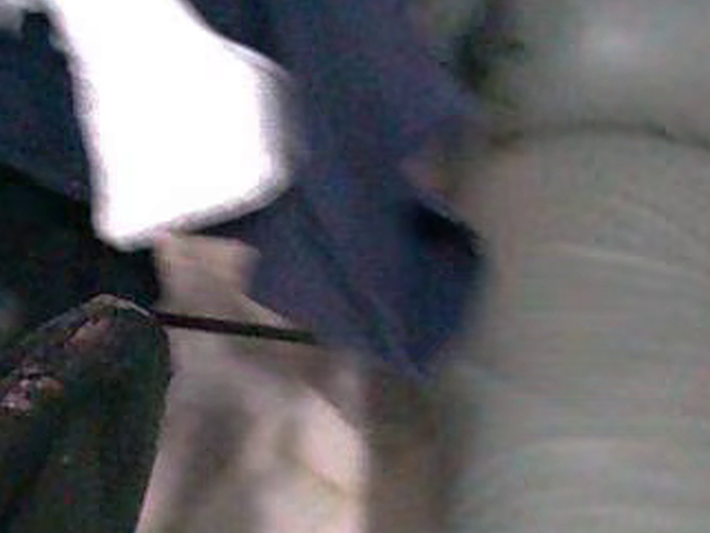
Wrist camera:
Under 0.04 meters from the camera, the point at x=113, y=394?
No
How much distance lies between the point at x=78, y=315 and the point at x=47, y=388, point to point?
0.020 meters
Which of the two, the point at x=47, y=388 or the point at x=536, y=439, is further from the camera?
The point at x=536, y=439
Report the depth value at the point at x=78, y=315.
0.095 meters
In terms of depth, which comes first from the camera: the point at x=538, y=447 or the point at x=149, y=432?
The point at x=149, y=432
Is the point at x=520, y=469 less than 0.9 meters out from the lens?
Yes
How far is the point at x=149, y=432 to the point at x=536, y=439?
0.452 meters
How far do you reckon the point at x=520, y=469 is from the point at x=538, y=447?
0.017 meters
